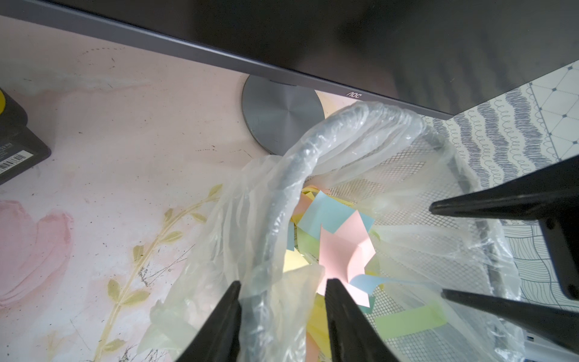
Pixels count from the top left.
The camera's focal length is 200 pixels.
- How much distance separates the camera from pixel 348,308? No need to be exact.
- I'd estimate 7 centimetres.
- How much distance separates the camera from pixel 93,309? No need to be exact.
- I'd estimate 24 centimetres.
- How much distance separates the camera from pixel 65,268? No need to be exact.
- I'd estimate 24 centimetres.
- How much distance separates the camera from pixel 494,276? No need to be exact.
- I'd estimate 18 centimetres.
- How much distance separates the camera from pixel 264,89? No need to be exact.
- I'd estimate 41 centimetres.
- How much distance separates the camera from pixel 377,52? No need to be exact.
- I'd estimate 20 centimetres.
